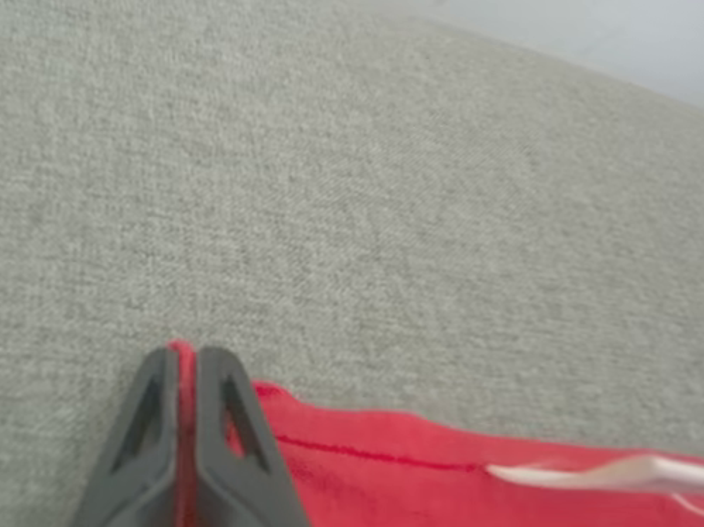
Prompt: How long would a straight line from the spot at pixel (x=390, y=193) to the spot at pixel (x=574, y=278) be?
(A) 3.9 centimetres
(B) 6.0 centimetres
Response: (A) 3.9 centimetres

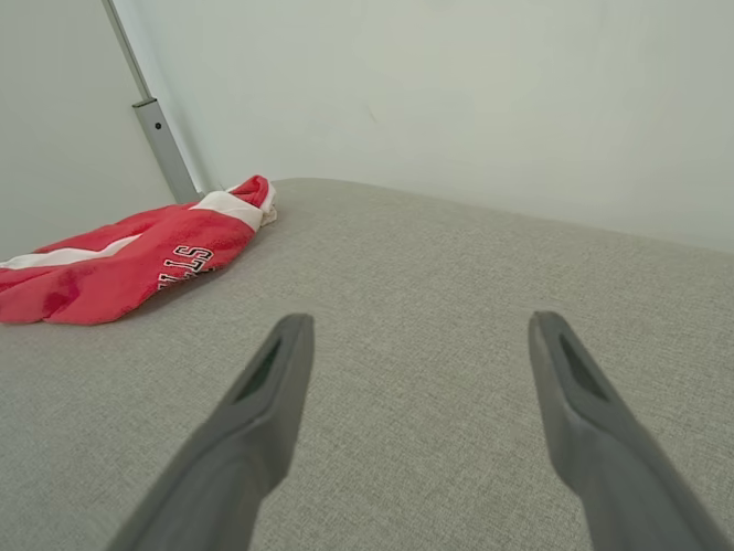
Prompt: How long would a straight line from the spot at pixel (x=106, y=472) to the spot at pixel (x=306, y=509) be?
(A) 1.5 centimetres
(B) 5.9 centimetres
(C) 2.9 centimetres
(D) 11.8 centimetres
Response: (D) 11.8 centimetres

